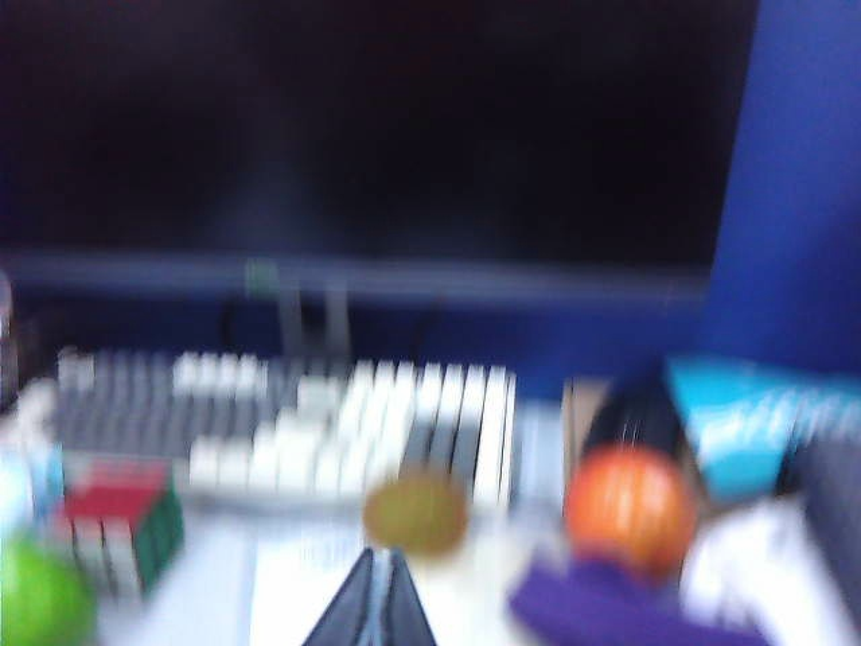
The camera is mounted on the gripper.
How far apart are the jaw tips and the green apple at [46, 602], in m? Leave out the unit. 0.319
